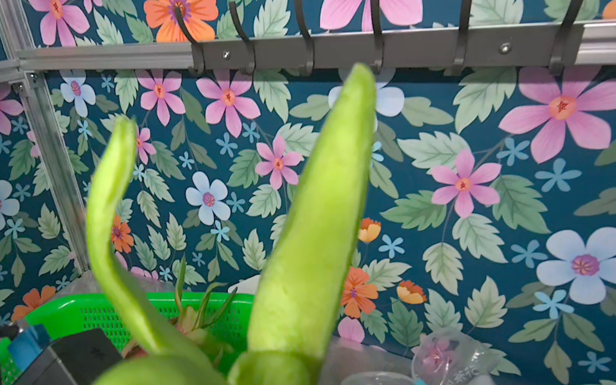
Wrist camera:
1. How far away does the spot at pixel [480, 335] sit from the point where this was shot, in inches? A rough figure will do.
approx. 21 inches
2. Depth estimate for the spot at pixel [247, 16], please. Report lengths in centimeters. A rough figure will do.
approx. 48 centimeters
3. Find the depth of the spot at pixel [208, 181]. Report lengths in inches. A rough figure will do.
approx. 24 inches
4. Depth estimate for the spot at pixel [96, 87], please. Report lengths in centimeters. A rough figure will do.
approx. 61 centimeters
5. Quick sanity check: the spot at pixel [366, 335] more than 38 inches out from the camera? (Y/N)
N
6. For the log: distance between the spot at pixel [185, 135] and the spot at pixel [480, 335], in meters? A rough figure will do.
approx. 0.49 meters
